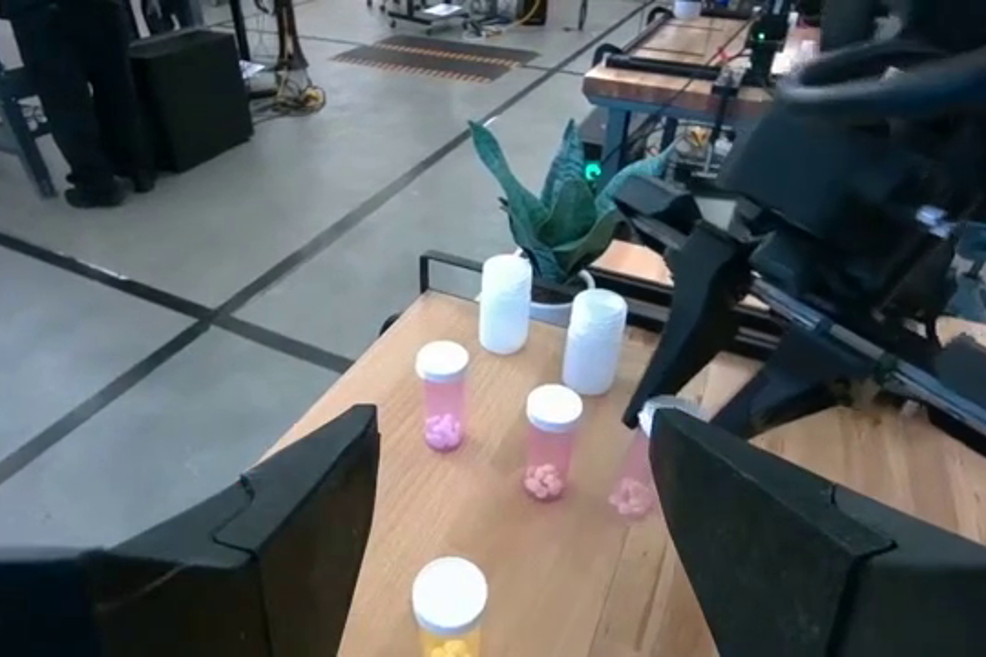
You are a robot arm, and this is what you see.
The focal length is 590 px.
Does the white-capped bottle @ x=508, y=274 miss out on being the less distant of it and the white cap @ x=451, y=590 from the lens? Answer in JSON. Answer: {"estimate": "yes"}
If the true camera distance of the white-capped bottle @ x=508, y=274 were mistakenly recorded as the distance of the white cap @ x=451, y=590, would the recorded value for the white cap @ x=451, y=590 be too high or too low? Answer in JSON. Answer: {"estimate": "too high"}
